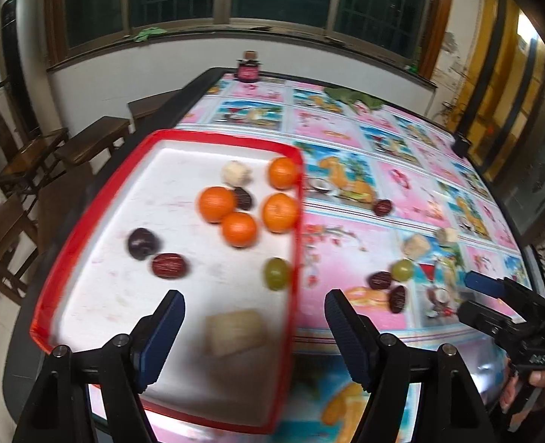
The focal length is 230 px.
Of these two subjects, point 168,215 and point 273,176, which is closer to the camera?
point 168,215

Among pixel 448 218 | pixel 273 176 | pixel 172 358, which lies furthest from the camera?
pixel 448 218

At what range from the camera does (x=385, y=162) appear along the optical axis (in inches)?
14.14

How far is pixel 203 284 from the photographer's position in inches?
7.06

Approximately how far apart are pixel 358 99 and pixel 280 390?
655 millimetres

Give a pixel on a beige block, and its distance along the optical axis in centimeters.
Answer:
(236, 333), 13.5 centimeters

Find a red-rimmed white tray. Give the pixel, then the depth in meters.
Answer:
[78, 248], 0.160 meters

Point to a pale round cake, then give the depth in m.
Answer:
(235,172), 0.238 m

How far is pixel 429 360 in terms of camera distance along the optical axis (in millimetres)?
59

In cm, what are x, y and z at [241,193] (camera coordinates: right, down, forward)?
(-3.1, -2.9, 23.0)

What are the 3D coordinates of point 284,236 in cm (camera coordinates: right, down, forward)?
(1.2, 1.5, 22.4)

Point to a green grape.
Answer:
(276, 273)

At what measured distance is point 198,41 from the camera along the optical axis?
3.193 ft

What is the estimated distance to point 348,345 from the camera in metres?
0.078

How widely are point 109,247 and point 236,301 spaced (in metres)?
0.137

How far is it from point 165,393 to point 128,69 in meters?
1.636

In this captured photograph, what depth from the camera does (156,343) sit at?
0.068 metres

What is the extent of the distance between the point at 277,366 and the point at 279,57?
1384 mm

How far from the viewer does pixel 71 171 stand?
0.629 metres

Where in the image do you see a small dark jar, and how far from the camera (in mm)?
(249, 69), 506 mm

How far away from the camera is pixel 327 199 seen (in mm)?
275

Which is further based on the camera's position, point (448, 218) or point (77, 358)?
point (448, 218)
